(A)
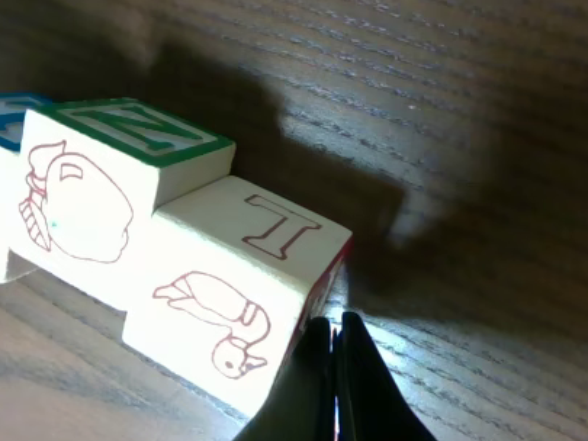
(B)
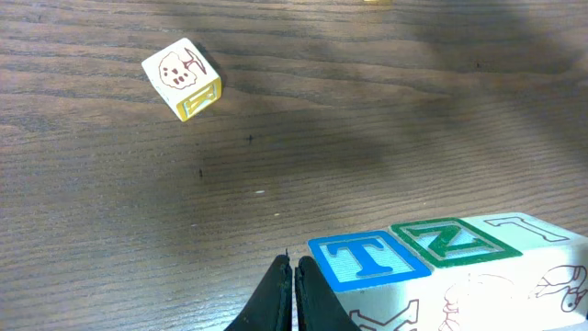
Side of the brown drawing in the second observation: right.
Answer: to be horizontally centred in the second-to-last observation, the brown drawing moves right.
